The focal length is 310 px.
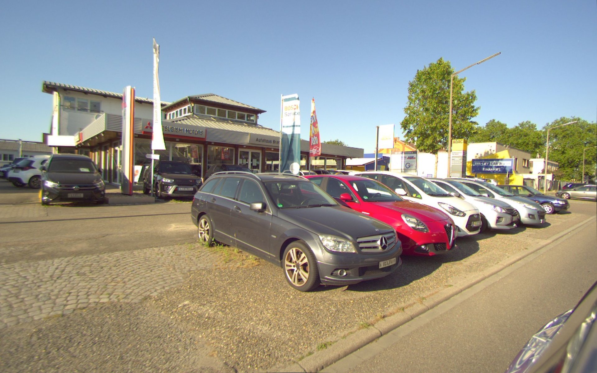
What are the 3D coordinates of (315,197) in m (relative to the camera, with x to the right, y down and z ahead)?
(0.36, 0.23, 5.17)

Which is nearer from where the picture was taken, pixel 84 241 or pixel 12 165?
pixel 84 241

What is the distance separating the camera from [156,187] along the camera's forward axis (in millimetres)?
12991

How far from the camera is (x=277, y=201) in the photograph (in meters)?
4.64

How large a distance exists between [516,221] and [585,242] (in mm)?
1544

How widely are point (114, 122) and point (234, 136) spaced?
6257 mm

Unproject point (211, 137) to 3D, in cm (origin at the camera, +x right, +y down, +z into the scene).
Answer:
(-468, -245, 1745)

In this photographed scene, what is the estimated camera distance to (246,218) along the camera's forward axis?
477 centimetres

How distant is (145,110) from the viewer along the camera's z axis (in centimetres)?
3188

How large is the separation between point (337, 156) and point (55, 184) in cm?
1977

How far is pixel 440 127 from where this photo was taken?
3355 cm

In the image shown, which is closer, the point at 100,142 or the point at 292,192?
the point at 292,192

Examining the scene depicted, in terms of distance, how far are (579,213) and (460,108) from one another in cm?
2108

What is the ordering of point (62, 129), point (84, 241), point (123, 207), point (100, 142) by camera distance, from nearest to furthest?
1. point (84, 241)
2. point (123, 207)
3. point (100, 142)
4. point (62, 129)

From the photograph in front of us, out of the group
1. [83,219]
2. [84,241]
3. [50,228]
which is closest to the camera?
[84,241]

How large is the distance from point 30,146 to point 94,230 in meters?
80.7

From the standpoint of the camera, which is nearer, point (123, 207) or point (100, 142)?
point (123, 207)

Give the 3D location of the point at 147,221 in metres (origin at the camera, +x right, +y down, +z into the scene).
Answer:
(-3.77, 0.96, 7.94)

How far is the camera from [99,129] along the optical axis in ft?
50.5

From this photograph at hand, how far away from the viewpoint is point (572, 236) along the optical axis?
8.79 meters

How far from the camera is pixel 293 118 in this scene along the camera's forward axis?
1577cm

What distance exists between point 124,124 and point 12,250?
8.39 m

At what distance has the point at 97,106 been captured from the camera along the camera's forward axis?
32.4 m
